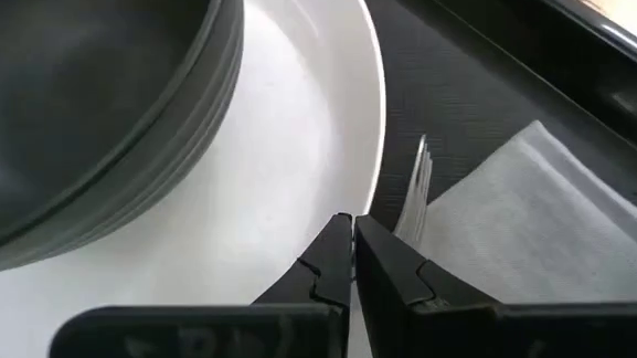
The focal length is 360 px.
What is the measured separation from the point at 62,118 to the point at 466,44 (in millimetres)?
174

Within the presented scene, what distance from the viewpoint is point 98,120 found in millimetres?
144

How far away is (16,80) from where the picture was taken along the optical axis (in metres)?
0.145

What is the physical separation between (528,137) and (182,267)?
141 millimetres

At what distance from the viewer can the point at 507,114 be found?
14.8 cm

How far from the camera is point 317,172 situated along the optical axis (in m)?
0.143

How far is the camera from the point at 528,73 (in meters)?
0.152

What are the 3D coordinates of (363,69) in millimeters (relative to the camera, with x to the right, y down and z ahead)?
(18, -44, 142)

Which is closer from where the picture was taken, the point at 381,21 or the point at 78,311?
the point at 78,311

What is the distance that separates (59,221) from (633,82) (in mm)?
187

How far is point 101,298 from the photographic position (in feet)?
0.453

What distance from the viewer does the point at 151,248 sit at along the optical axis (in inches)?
5.59

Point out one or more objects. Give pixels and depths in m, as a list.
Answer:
- fork (412,186): 0.142 m

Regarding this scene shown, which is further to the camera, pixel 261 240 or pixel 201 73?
pixel 261 240

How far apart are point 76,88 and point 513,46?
18.6 cm

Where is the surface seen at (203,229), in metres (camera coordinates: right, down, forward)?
(-0.045, 0.020, 0.142)

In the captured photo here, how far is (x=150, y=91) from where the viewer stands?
145mm
